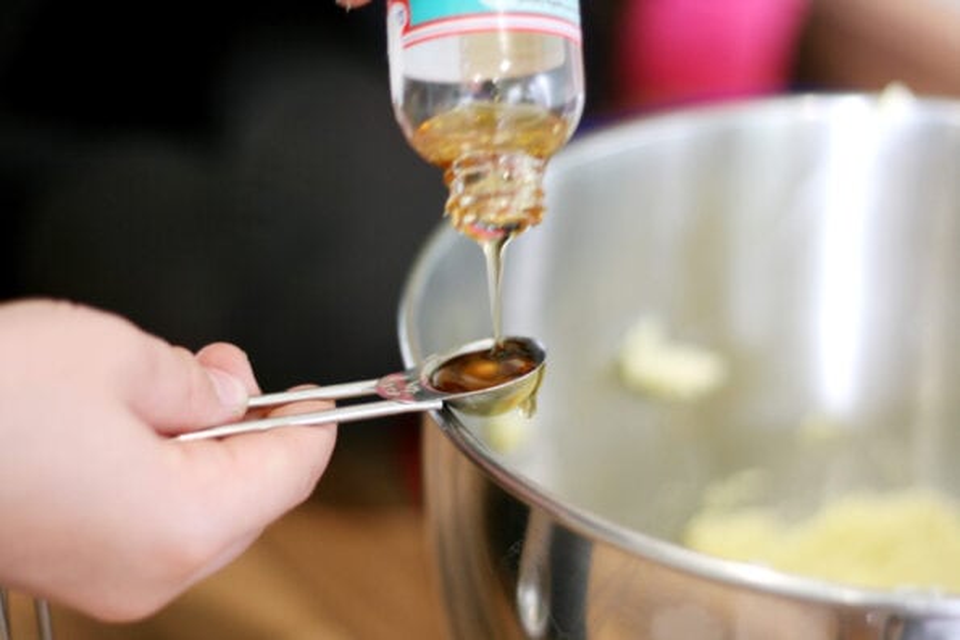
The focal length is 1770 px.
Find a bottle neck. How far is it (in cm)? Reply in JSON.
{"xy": [496, 194], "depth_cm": 42.7}
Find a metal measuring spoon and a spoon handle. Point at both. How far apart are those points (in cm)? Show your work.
Metal measuring spoon: pixel (412, 389), depth ≈ 41.4 cm
Spoon handle: pixel (315, 416), depth ≈ 38.8 cm
Difference in the image plane ≈ 2.1 cm
Depth difference = 41.4 - 38.8 = 2.6 cm
Distance = √(difference in the image plane² + depth difference²) = √(2.1² + 2.6²) = 3.3 cm
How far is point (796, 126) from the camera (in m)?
0.576
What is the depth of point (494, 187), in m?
0.429
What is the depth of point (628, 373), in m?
0.573
